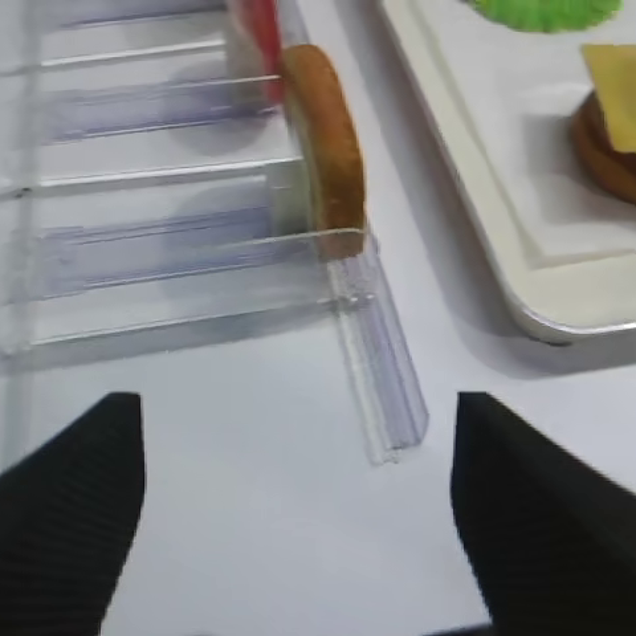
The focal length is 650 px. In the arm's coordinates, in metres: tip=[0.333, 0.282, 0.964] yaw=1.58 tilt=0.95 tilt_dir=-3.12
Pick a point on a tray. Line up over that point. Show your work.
Tray: pixel (567, 301)
Spot straight below the gripper: (305, 580)
Offset right in the image ≈ 0.127 m
Offset up in the image ≈ 0.120 m
Image right, in the arm's axes = (cos(yaw), sin(yaw)) = (cos(1.58), sin(1.58)) = (-0.009, 1.000)
Image up, in the arm's axes = (-sin(yaw), cos(yaw)) = (-1.000, -0.009)
Move = offset right × image right + offset up × image up = 0.127 × (-0.009, 1.000) + 0.120 × (-1.000, -0.009) = (-0.121, 0.126) m
Goal = tip + move = (0.333, 0.282) + (-0.121, 0.126) = (0.212, 0.408) m
Length of the move = √((-0.121)² + 0.126²) = 0.175 m
Lined up already (within 0.02 m)? 0.175 ≥ 0.02, so no
